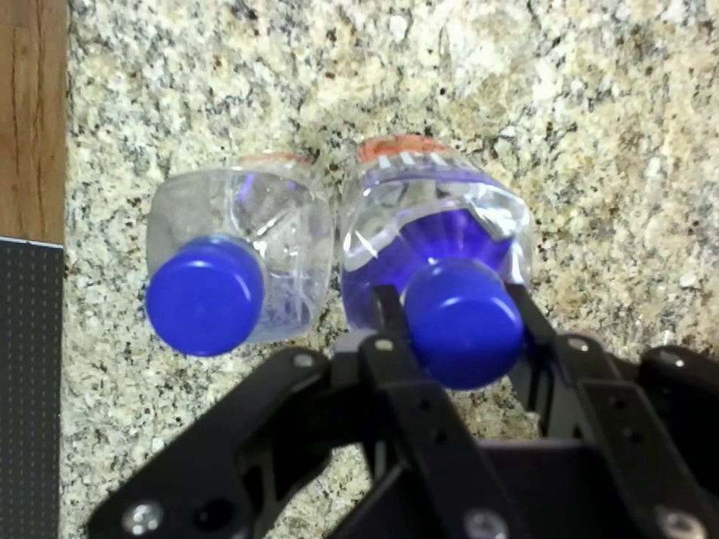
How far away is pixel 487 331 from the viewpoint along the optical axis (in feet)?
0.454

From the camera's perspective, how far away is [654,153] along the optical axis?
31.8 cm

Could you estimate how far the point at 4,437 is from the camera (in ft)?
4.273

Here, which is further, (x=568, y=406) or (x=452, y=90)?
(x=452, y=90)

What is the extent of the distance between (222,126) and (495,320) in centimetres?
22.2

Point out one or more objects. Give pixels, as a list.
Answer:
- clear bottle (458, 225)

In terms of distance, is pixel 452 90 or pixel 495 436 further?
pixel 495 436

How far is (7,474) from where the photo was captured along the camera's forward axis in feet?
4.356

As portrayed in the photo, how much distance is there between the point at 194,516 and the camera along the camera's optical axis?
7.9 centimetres

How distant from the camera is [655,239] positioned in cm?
33.1

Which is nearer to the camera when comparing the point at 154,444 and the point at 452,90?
the point at 452,90

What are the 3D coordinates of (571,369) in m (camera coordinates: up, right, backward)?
(-0.021, 0.045, -0.116)

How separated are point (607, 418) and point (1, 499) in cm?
164.9

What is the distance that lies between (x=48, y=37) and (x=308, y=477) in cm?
125.9

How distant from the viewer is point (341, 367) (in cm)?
12.7

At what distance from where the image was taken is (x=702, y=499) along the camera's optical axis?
0.240ft

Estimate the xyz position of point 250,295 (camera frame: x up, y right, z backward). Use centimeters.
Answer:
(-0.7, -2.8, -13.8)

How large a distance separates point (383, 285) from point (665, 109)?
0.240m
